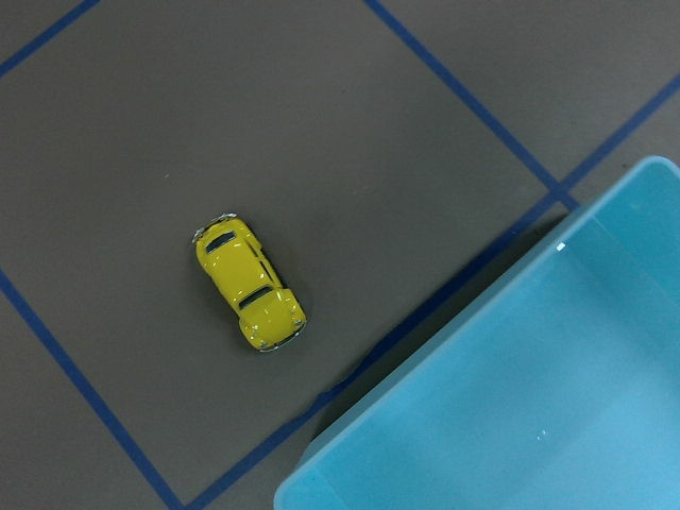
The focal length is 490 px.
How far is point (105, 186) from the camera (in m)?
0.380
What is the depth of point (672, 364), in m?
0.379
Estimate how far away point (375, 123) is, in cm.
39.3
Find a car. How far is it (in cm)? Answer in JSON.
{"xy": [230, 254], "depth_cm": 35.8}
